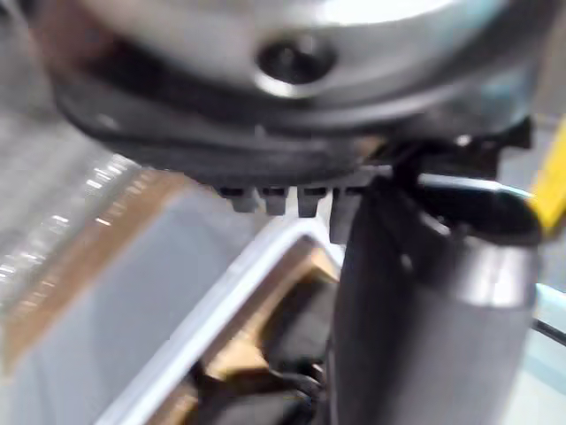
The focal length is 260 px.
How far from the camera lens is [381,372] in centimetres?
5.6

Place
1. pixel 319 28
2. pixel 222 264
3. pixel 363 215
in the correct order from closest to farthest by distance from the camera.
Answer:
pixel 319 28, pixel 363 215, pixel 222 264

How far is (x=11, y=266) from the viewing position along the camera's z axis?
1.940ft

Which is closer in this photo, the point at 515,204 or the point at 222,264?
the point at 515,204

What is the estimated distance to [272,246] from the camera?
0.344 metres

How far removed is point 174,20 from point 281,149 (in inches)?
0.98

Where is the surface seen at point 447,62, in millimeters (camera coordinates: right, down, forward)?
(23, -24, 40)

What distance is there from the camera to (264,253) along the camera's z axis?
34.2cm

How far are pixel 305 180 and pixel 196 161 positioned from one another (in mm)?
26

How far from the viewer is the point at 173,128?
0.157 feet

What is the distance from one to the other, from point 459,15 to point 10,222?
0.817 metres

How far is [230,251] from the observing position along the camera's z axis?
0.358 meters

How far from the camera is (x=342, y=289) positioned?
71mm

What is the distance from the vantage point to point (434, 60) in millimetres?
39

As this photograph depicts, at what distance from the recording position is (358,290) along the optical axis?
0.206 feet

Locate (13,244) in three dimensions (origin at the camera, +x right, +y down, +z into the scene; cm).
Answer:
(-62.5, 4.2, 57.6)

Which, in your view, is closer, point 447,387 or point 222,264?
point 447,387

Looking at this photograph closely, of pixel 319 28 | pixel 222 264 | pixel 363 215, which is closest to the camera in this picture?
pixel 319 28

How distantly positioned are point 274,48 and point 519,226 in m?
0.048

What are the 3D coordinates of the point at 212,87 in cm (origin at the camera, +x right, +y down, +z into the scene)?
(-1.4, -2.3, 4.3)

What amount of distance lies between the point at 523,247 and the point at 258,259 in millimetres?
314

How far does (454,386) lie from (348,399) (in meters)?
0.029

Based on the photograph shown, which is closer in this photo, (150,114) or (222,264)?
(150,114)
